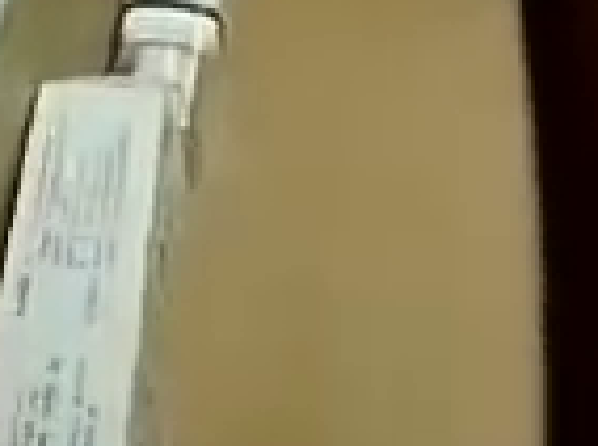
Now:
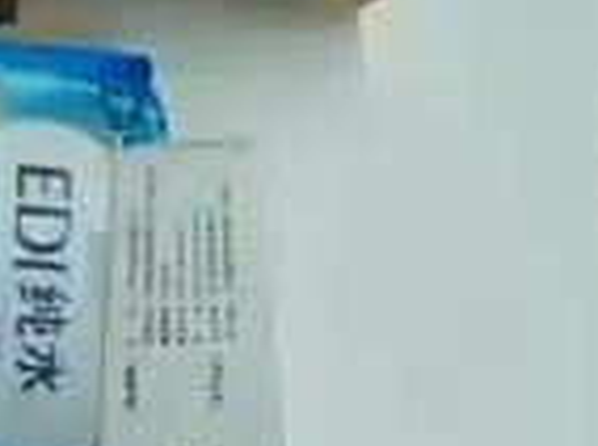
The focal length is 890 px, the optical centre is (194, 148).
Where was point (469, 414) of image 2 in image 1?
out of view
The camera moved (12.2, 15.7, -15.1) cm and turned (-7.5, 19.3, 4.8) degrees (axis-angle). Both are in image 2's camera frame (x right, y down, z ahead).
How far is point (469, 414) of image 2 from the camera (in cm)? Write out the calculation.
Match in image 1: out of view, so can't triangulate
Depth by eye: about 31.1 cm
